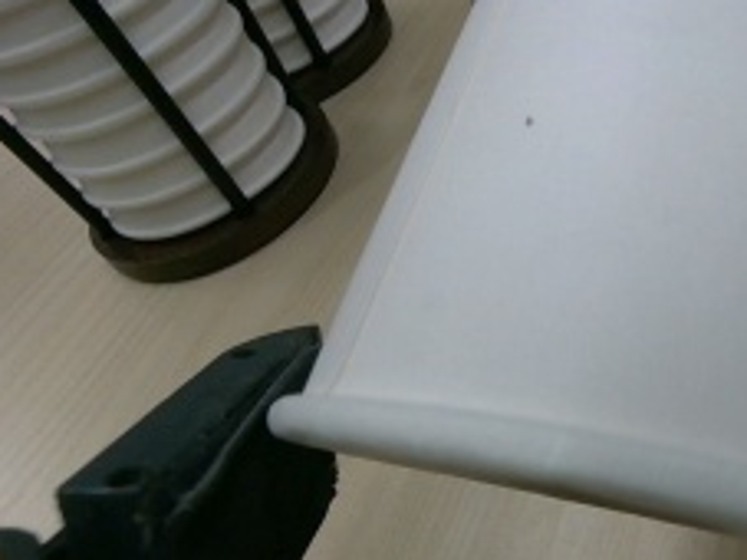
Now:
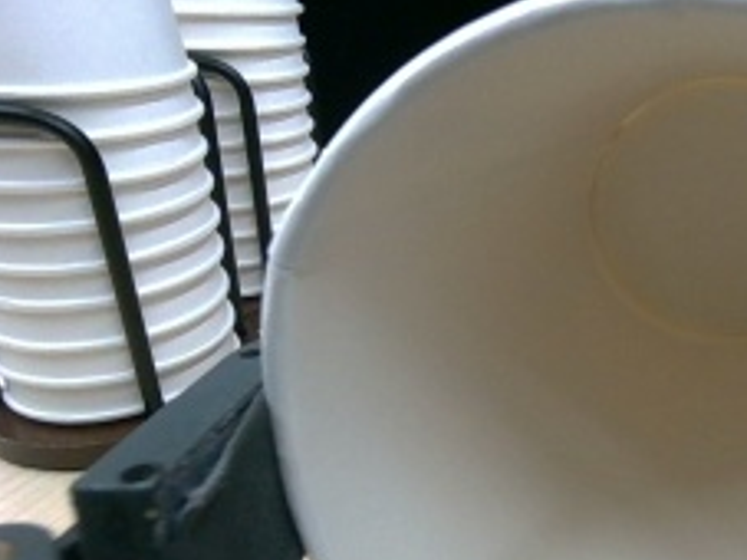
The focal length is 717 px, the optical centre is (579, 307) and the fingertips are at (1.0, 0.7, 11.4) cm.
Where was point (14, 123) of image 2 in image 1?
out of view
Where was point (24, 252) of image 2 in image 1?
[45, 75]
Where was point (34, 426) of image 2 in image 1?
[147, 246]
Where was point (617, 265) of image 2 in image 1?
out of view
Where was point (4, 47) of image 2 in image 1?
out of view
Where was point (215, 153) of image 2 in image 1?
out of view
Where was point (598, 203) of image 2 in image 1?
out of view
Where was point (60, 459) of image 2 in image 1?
[180, 269]
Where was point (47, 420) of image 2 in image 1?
[154, 238]
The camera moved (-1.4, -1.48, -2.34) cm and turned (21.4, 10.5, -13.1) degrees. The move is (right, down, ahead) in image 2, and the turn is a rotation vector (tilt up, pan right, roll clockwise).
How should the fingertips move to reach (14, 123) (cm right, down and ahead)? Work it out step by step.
Same point in image 1: out of view, so can't triangulate
Depth by eye ≈ 20.9 cm
Right of the camera ≈ -16.7 cm
Down from the camera ≈ -5.4 cm
Offset = (right, down, depth) − fingertips = (-16.7, -5.4, 20.9) − (1.0, 0.7, 11.4) = (-17.7, -6.1, 9.5) cm
Between the fingers? no
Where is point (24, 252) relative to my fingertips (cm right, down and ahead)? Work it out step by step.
Same point in image 1: (45, 75)
Lens distortion: small
Without the rotation = (45, 75) rotated by (-21.4, -10.5, 13.1) degrees = (-87, 198)
Disparity in x = -87 − 24 = -111 px
Pixels from centre = -87 − 579 = -666 px
Depth = (focal length × move right − pixels from centre × move ahead) / disparity = (717 × (-1.4) − (-666) × (-2.34)) / (-111) = (-1003.8 − 1558.44) / (-111) = -2562.24 / (-111) = 23.1 cm
Right of the camera ≈ -18.1 cm
Down from the camera ≈ -1.8 cm
Offset = (right, down, depth) − fingertips = (-18.1, -1.8, 23.1) − (1.0, 0.7, 11.4) = (-19.1, -2.5, 11.7) cm
Between the fingers? no
